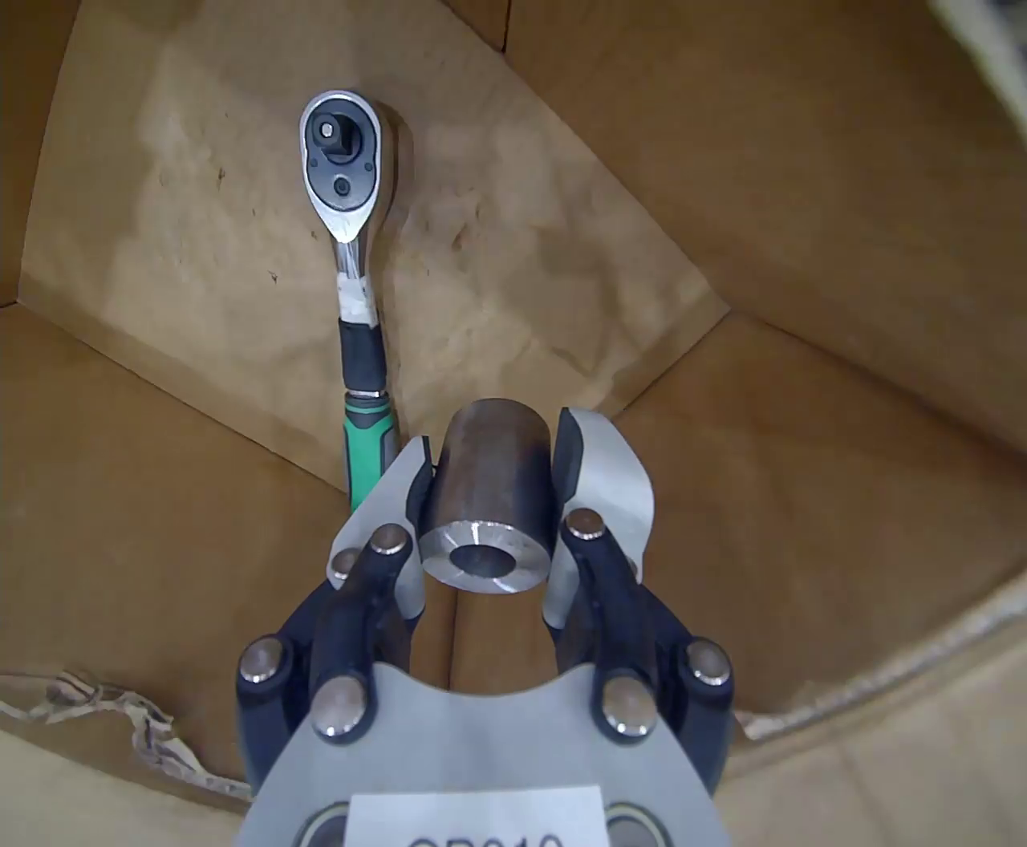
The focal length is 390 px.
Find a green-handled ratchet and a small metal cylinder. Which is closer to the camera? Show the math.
Green-handled ratchet: at (343, 142), depth ≈ 12.5 cm
Small metal cylinder: at (490, 507), depth ≈ 9.6 cm
Depths: 9.6 < 12.5
Closer to the camera: small metal cylinder
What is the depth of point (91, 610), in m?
0.127
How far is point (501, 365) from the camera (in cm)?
20.1
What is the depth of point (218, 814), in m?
0.119
